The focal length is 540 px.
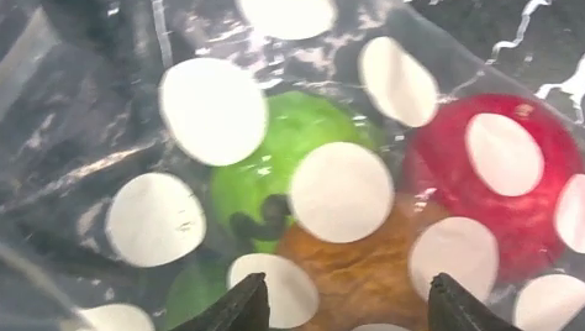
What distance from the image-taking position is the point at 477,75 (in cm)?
25.3

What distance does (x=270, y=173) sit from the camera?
170mm

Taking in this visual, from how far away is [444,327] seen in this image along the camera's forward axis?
112 mm

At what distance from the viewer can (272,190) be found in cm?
17.0

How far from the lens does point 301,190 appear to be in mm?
169

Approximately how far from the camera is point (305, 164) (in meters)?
0.169

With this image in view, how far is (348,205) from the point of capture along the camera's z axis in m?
0.172

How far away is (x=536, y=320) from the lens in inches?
7.54

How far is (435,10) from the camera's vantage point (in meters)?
0.263

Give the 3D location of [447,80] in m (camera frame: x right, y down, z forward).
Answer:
(0.076, -0.041, 0.259)
